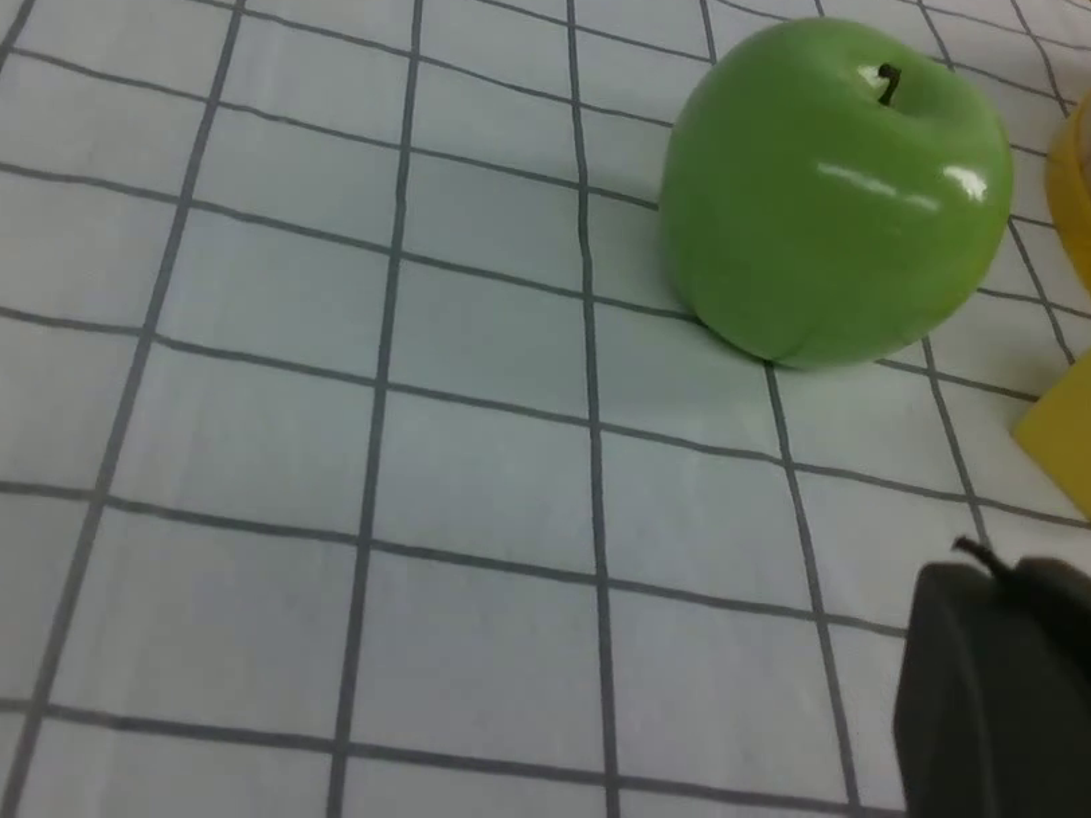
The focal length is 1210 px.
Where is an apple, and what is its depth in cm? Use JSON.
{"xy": [833, 202], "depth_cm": 25.4}
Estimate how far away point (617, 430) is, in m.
0.27
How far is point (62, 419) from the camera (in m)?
0.23
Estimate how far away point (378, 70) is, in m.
0.33
